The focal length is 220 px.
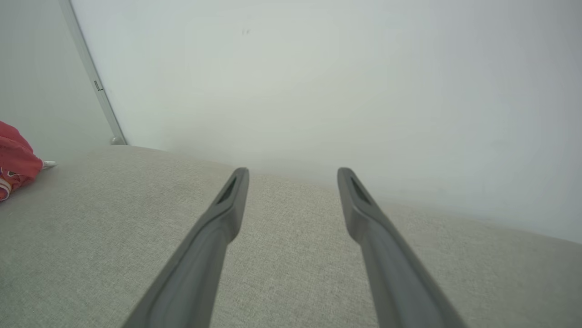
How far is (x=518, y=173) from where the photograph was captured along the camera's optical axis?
1.378 feet

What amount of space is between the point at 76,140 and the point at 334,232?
3.190ft

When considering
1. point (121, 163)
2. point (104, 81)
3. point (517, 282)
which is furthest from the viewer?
point (104, 81)

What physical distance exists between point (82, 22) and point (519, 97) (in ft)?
3.923

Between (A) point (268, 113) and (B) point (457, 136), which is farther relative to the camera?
(A) point (268, 113)

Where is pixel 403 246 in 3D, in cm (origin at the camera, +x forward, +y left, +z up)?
(6.7, -3.5, -2.6)

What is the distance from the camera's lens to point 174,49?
607 millimetres

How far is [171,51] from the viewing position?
61.3cm

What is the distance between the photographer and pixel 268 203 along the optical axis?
1.153 ft

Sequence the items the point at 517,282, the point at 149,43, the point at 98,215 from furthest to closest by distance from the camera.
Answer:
the point at 149,43 > the point at 98,215 > the point at 517,282

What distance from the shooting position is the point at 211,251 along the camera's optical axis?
6.9 cm

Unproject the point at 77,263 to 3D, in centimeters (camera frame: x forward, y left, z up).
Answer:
(25.2, 25.5, -12.2)

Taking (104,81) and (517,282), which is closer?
(517,282)

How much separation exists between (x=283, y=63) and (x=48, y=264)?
51.5 cm

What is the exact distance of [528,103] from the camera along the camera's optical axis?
36.8 cm

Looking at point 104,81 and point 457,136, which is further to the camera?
point 104,81

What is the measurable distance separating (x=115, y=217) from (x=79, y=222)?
0.169ft

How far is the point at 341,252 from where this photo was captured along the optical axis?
0.880 feet

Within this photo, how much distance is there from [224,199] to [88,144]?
1029 millimetres

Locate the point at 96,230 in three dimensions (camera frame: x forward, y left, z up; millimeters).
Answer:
(296, 266, -96)

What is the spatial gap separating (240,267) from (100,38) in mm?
894

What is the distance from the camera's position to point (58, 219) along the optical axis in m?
0.315

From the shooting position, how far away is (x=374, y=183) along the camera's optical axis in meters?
0.553
